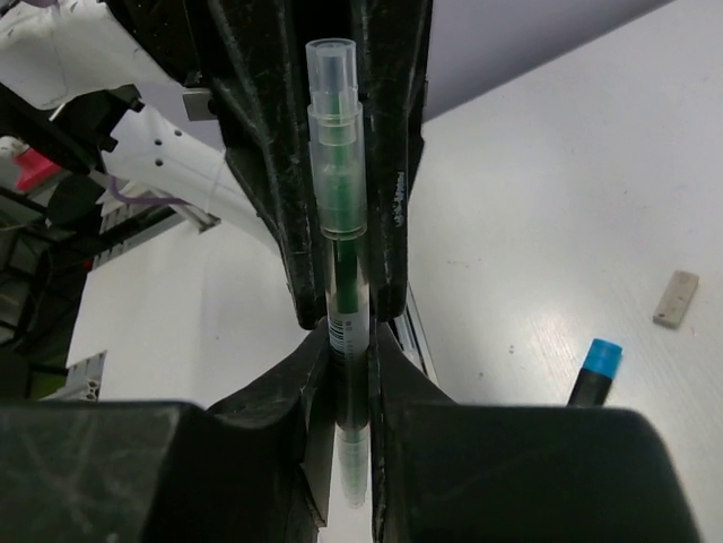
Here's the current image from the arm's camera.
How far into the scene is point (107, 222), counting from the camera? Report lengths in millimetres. Point (107, 222) sits about 955 millimetres away.
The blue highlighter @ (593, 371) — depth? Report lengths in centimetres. Depth: 40.1 centimetres.
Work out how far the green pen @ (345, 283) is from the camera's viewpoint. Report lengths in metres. It's about 0.099 metres away.
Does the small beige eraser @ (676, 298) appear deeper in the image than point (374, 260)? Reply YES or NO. YES
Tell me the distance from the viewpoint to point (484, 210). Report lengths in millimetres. The depth is 557 millimetres.
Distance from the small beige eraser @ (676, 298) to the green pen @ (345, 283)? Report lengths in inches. Roughly 16.7 inches.
